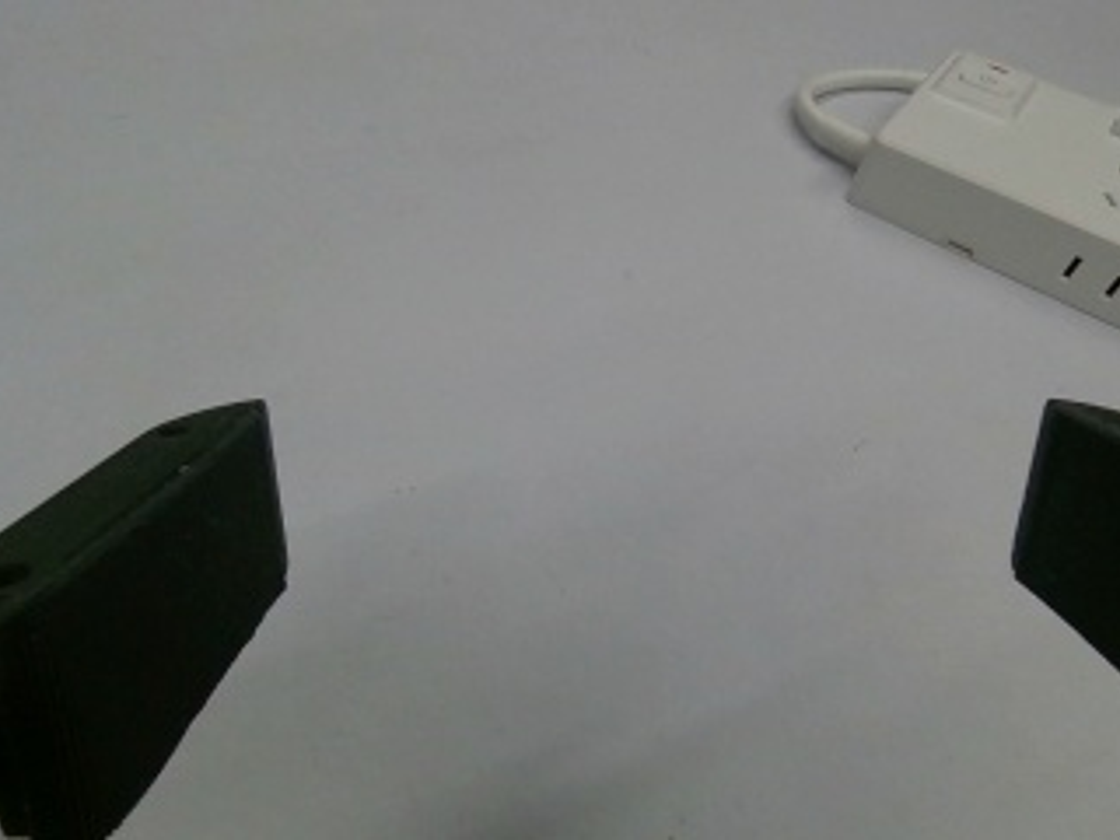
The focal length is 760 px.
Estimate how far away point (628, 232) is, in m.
0.231
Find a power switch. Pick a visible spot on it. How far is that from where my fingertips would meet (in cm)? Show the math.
Where the fingertips would meet: pixel (666, 434), depth: about 11.2 cm
Power switch: pixel (981, 82), depth: about 26.5 cm
Ahead = object depth - fingertip depth = 26.5 - 11.2 = 15.3 cm
Right of the fingertips: about 12.5 cm
Down from the fingertips: about -12.1 cm
Straight-line distance = sqrt(ahead^2 + right^2 + down^2) = sqrt(15.3^2 + 12.5^2 + (-12.1)^2) = 23.2 cm
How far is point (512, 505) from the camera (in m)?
0.166
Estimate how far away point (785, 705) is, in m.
0.145
